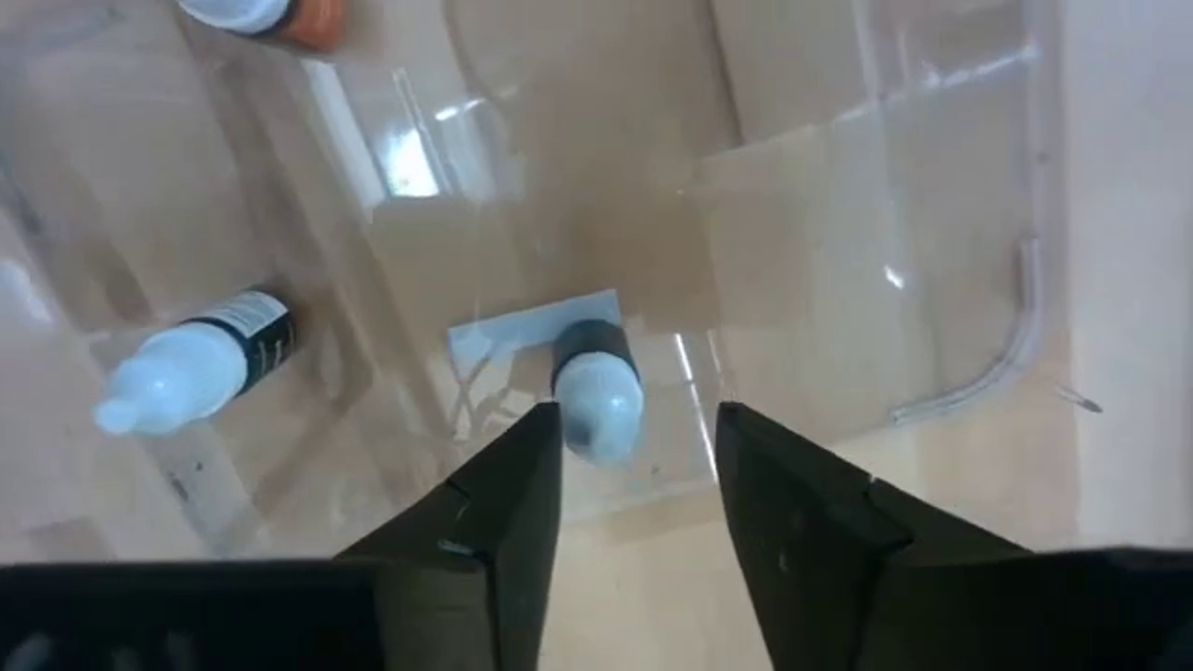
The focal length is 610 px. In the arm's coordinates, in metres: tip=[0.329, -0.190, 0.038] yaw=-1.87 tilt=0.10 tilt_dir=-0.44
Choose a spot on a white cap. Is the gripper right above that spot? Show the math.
White cap: pixel (599, 388)
Going straight down, the gripper lands at: (650, 431)
Offset right in the image ≈ -0.009 m
Offset up in the image ≈ 0.009 m
Image right, in the arm's axes = (cos(yaw), sin(yaw)) = (cos(-1.87), sin(-1.87)) = (-0.295, -0.956)
Image up, in the arm's axes = (-sin(yaw), cos(yaw)) = (0.956, -0.295)
Move = offset right · image right + offset up · image up = -0.009 · (-0.295, -0.956) + 0.009 · (0.956, -0.295) = (0.011, 0.006) m
New position = tip + move = (0.329, -0.190) + (0.011, 0.006) = (0.340, -0.184) m
Length of the move = √(0.011² + 0.006²) = 0.013 m
Lined up (within 0.02 m)? 0.013 < 0.02, so yes
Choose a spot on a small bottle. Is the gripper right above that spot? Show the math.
Small bottle: pixel (209, 356)
Going straight down, the gripper lands at: (650, 431)
Offset right in the image ≈ -0.081 m
Offset up in the image ≈ 0.013 m
Image right, in the arm's axes = (cos(yaw), sin(yaw)) = (cos(-1.87), sin(-1.87)) = (-0.295, -0.956)
Image up, in the arm's axes = (-sin(yaw), cos(yaw)) = (0.956, -0.295)
Move = offset right · image right + offset up · image up = -0.081 · (-0.295, -0.956) + 0.013 · (0.956, -0.295) = (0.036, 0.074) m
New position = tip + move = (0.329, -0.190) + (0.036, 0.074) = (0.365, -0.116) m
Length of the move = √(0.036² + 0.074²) = 0.082 m
Lined up (within 0.02 m)? 0.082 ≥ 0.02, so no
